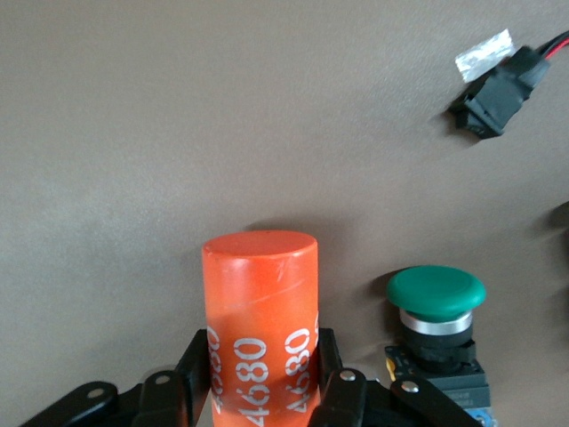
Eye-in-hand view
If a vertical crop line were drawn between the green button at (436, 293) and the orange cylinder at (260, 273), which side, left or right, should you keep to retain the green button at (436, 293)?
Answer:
Right.
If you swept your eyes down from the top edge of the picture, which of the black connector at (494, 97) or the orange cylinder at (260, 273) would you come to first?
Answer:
The black connector.
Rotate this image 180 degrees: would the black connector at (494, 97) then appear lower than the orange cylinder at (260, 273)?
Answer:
Yes.
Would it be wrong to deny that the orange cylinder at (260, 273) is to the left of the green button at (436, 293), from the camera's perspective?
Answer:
Yes.
